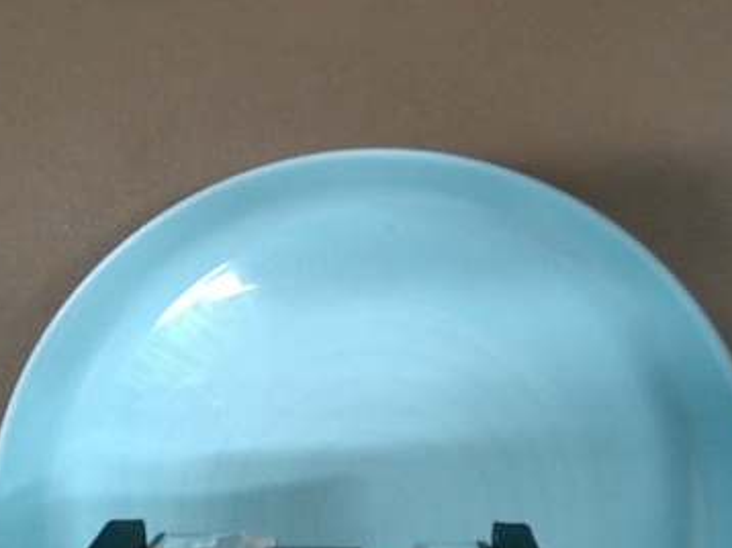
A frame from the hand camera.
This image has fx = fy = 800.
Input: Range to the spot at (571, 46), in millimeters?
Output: 200
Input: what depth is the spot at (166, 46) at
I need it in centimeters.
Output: 20.0
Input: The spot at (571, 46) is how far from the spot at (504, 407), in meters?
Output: 0.092
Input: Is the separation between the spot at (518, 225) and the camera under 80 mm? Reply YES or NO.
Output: NO
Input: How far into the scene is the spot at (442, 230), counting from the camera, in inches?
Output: 7.5
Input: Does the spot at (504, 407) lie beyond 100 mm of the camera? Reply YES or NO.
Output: YES
